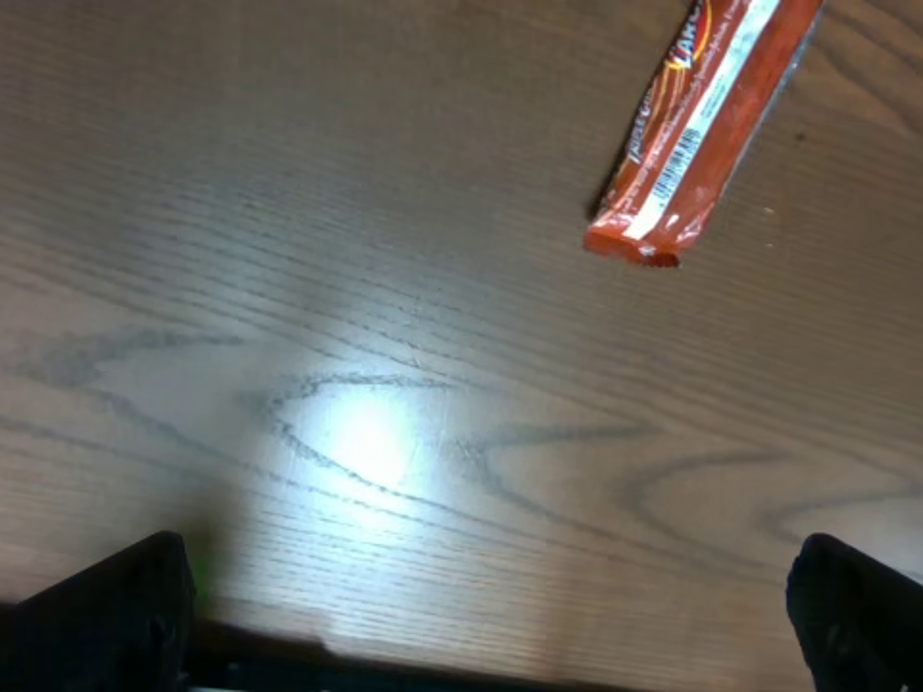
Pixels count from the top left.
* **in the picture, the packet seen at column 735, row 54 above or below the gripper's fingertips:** above
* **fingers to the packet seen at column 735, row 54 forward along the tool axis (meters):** 0.209
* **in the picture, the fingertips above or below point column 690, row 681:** above
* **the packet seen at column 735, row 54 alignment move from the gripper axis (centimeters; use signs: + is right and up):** (+10.1, +6.8)
